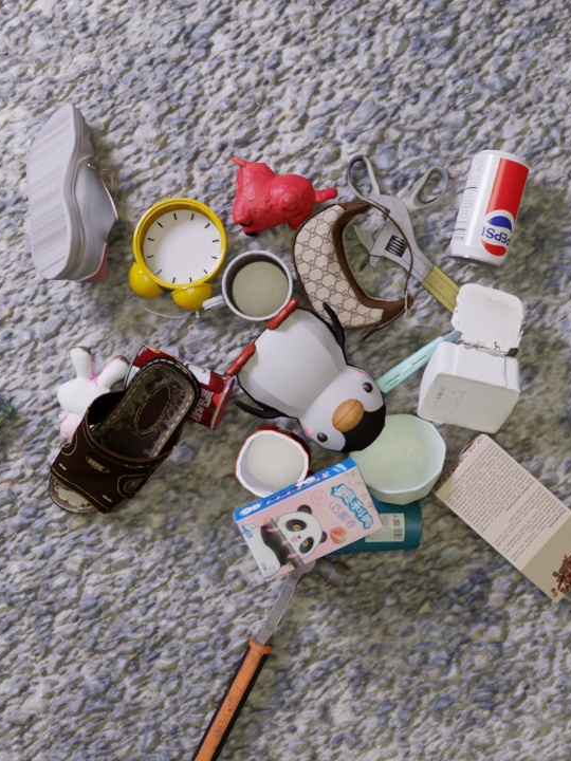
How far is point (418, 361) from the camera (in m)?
1.202
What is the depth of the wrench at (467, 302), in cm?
120.6
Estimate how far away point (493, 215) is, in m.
1.150
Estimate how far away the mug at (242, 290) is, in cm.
118.9
